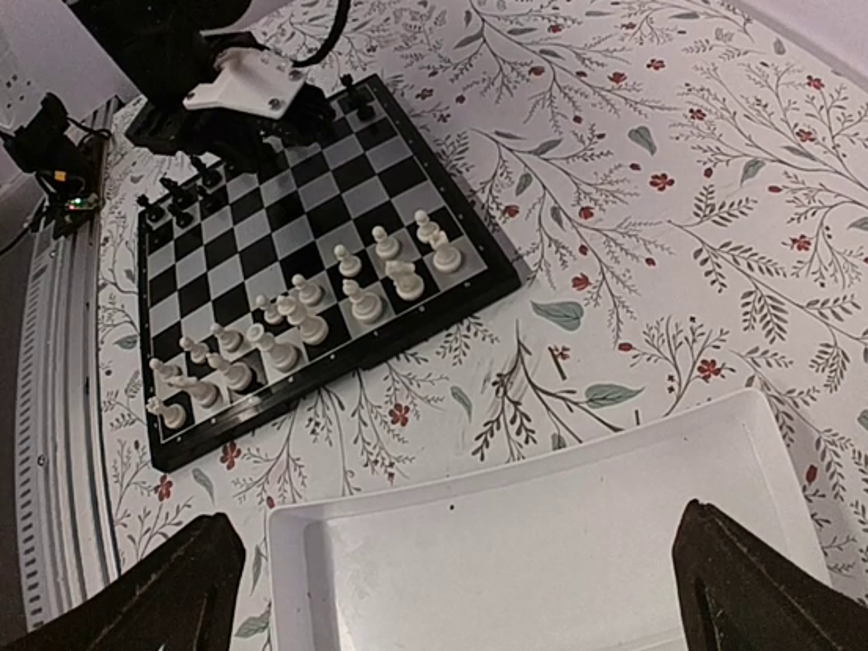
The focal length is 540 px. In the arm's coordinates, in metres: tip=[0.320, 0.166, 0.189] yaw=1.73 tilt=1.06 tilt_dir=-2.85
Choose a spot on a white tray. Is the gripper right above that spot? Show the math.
White tray: at (536, 555)
Spot straight below the gripper: (541, 574)
Error right in the picture: about -0.001 m
Error up in the picture: about 0.010 m
Picture right, in the arm's axes = (cos(yaw), sin(yaw)) = (cos(1.73), sin(1.73)) = (-0.159, 0.987)
Picture up, in the arm's axes = (-sin(yaw), cos(yaw)) = (-0.987, -0.159)
Move = error right * picture right + error up * picture up = -0.001 * (-0.159, 0.987) + 0.010 * (-0.987, -0.159) = (-0.010, -0.003) m
New position = tip + move = (0.320, 0.166) + (-0.010, -0.003) = (0.310, 0.163) m
Distance to move = sqrt((-0.010)^2 + (-0.003)^2) = 0.010 m
Lined up (within 0.02 m)? 0.010 < 0.02, so yes
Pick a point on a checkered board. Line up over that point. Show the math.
Checkered board: at (373, 170)
Spot straight below the gripper: (541, 574)
Error right in the picture: about -0.098 m
Error up in the picture: about 0.292 m
Picture right, in the arm's axes = (cos(yaw), sin(yaw)) = (cos(1.73), sin(1.73)) = (-0.159, 0.987)
Picture up, in the arm's axes = (-sin(yaw), cos(yaw)) = (-0.987, -0.159)
Move = error right * picture right + error up * picture up = -0.098 * (-0.159, 0.987) + 0.292 * (-0.987, -0.159) = (-0.273, -0.143) m
New position = tip + move = (0.320, 0.166) + (-0.273, -0.143) = (0.047, 0.023) m
Distance to move = sqrt((-0.273)^2 + (-0.143)^2) = 0.308 m
Lined up already (within 0.02 m)? 0.308 >= 0.02, so no
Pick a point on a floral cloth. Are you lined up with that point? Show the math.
Floral cloth: at (719, 217)
Spot straight below the gripper: (541, 574)
Error right in the picture: about 0.143 m
Error up in the picture: about 0.202 m
Picture right, in the arm's axes = (cos(yaw), sin(yaw)) = (cos(1.73), sin(1.73)) = (-0.159, 0.987)
Picture up, in the arm's axes = (-sin(yaw), cos(yaw)) = (-0.987, -0.159)
Move = error right * picture right + error up * picture up = 0.143 * (-0.159, 0.987) + 0.202 * (-0.987, -0.159) = (-0.222, 0.109) m
New position = tip + move = (0.320, 0.166) + (-0.222, 0.109) = (0.098, 0.275) m
Distance to move = sqrt((-0.222)^2 + 0.109^2) = 0.247 m
Lined up (within 0.02 m)? 0.247 >= 0.02, so no
